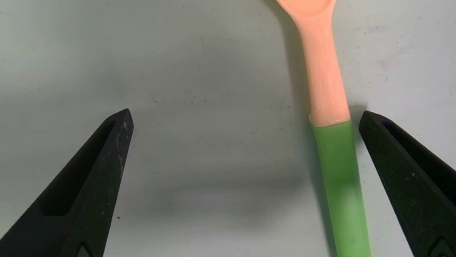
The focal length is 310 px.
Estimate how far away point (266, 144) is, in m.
0.135
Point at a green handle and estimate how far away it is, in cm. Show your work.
Position in the image: (335, 139)
Opposite edges: (328, 205), (362, 199)
Size in the image = √((362 - 328)² + (205 - 199)²) = 35 px
Physical size ≈ 1.4 cm
Depth = focal length · physical size / size in the image = 310 · 1.4 / 35 = 12.4 cm
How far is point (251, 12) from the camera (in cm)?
12.3
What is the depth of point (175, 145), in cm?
13.7
